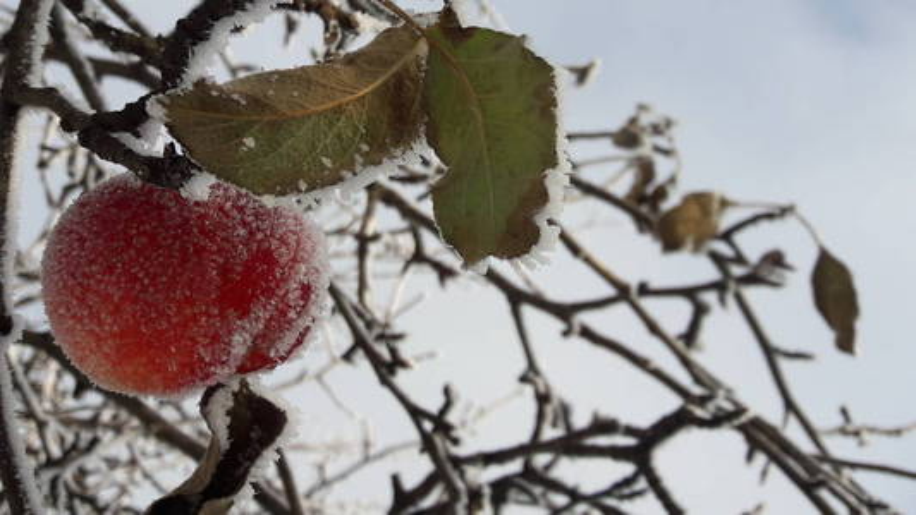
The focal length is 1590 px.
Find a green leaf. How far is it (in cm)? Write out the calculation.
Location: (306, 117)
Edges: (186, 145), (420, 90)
Span in pixels = √((420 − 186)² + (145 − 90)²) = 240 px
True span ≈ 5.5 cm
Depth = focal length × true span ÷ span in pixels = 1590 × 5.5 ÷ 240 = 36.4 cm
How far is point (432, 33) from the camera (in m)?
0.370
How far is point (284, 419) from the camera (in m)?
0.384
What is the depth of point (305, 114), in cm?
36.5
